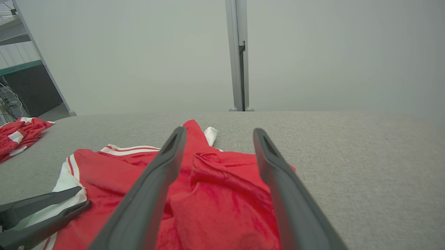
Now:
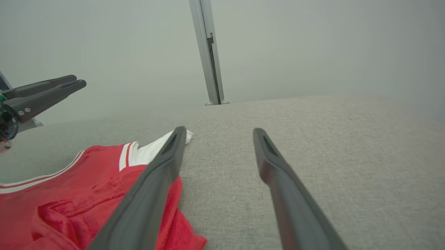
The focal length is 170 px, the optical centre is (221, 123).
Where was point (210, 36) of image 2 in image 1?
[243, 44]
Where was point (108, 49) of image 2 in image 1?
[144, 50]
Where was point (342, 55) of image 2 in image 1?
[376, 72]
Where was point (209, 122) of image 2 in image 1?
[241, 127]
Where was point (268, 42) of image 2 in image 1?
[300, 53]
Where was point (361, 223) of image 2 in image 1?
[399, 241]
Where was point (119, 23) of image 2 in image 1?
[158, 26]
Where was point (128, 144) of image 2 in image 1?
hidden
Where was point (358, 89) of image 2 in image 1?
[390, 108]
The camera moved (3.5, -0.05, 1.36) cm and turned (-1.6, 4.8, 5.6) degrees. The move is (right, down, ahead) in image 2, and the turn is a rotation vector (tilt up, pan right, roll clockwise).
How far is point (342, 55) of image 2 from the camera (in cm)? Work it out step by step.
Same point in image 1: (376, 72)
Lens distortion: too large to triangulate
Depth by eye ≈ 56.3 cm
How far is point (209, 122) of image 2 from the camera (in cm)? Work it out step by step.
Same point in image 1: (241, 127)
Lens distortion: small
Without the rotation = (241, 127) rotated by (1.6, -4.8, -5.6) degrees = (227, 121)
Disparity in x = 227 - 209 = 18 px
Pixels from centre = 227 - 221 = 6 px
Depth = (focal length · move right - pixels from centre · move ahead) / disparity = (170 · 3.5 - 6 · 1.36) / 18 = (595 - 8.16) / 18 = 586.84 / 18 = 32.6 cm
